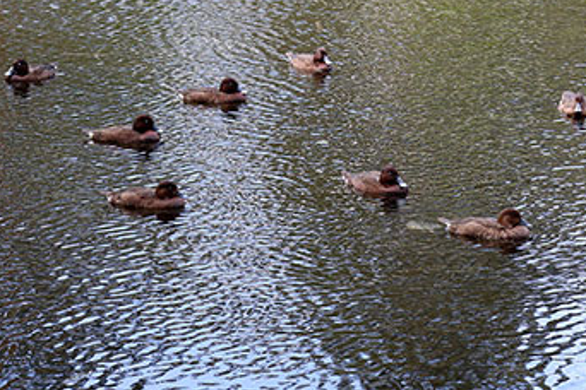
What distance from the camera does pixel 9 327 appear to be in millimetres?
8009

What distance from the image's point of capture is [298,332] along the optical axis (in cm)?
794

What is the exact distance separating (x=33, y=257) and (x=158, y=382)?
1.72 m

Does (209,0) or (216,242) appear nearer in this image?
(216,242)

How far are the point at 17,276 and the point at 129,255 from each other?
69 centimetres

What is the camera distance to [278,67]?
1220 centimetres

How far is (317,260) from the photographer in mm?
8732

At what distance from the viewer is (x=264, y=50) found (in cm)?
1263

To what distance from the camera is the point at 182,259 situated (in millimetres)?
8802

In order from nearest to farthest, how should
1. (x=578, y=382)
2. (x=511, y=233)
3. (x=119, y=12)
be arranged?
(x=578, y=382), (x=511, y=233), (x=119, y=12)

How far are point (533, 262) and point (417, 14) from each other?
211 inches

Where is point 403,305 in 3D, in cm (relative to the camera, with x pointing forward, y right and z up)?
(815, 62, -62)

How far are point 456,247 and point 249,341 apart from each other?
163 centimetres

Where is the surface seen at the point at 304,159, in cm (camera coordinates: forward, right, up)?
(1023, 8, 25)

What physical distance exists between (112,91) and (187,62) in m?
0.93

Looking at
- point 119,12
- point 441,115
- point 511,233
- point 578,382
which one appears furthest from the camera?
point 119,12

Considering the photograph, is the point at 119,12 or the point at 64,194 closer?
the point at 64,194

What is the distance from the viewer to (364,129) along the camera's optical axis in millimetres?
10739

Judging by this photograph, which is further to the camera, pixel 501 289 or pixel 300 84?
pixel 300 84

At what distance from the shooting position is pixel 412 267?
28.2 feet

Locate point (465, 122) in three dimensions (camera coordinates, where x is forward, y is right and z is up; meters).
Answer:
(10.76, 1.29, 0.55)

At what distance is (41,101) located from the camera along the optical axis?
37.4 feet

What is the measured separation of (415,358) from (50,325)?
2.04m
